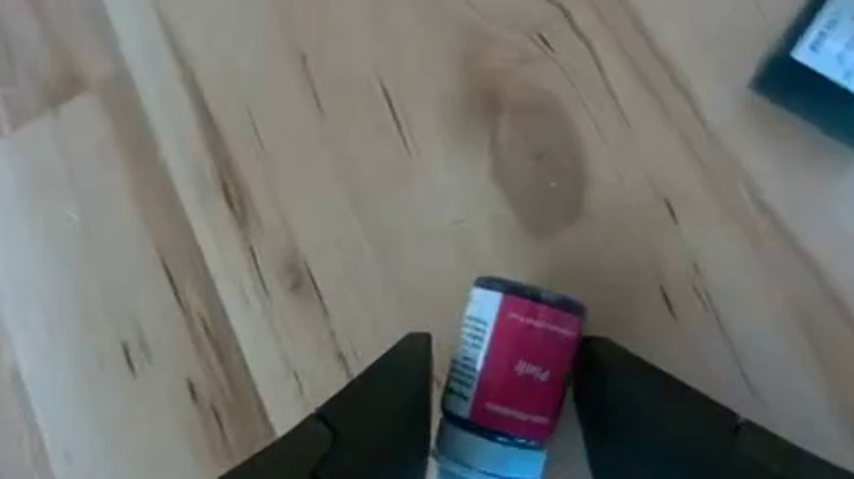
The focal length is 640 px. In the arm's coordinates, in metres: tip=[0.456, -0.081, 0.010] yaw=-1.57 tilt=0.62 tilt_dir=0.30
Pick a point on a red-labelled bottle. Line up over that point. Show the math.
Red-labelled bottle: pixel (503, 415)
Spot straight below the gripper: (518, 369)
Gap right in the image ~ 0.001 m
Gap up in the image ~ -0.008 m
Image right, in the arm's axes = (cos(yaw), sin(yaw)) = (cos(-1.57), sin(-1.57)) = (0.001, -1.000)
Image up, in the arm's axes = (-sin(yaw), cos(yaw)) = (1.000, 0.001)
Move = gap right * image right + gap up * image up = 0.001 * (0.001, -1.000) + (-0.008) * (1.000, 0.001) = (-0.008, -0.001) m
New position = tip + move = (0.456, -0.081) + (-0.008, -0.001) = (0.448, -0.082) m
Distance to move = sqrt((-0.008)**2 + (-0.001)**2) = 0.008 m
Lined up before moving (within 0.02 m)? 0.008 < 0.02, so yes
